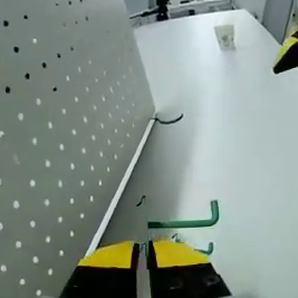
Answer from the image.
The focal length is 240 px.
Question: Work out how far the darker hook at (167, 119) is from the camera's viewpoint. Answer in centimetres. Answer in a sentence.
Answer: It's about 46.4cm away.

Question: How far back from the lens is the table at (270, 193), in centimetres? Tell me briefly.
Answer: About 26.3cm.

Question: If you measured straight from the table at (270, 193) to the darker hook at (167, 119) with a ruler, what would you get, in centimetres? Tell me briefly.
Answer: 25.8cm or so.

Question: Distance of point (8, 163) relative to point (297, 175), in centimetres? Tell me briefly.
Answer: Close to 32.7cm.

Question: Which is farther from the spot the photo was taken from, point (127, 128) or point (283, 64)? Tell me briefly.
Answer: Farther: point (127, 128)

Question: Tell me the distance between point (127, 128) and point (283, 64). Answer in centimetres. Tell me briefly.
Answer: 24.2cm

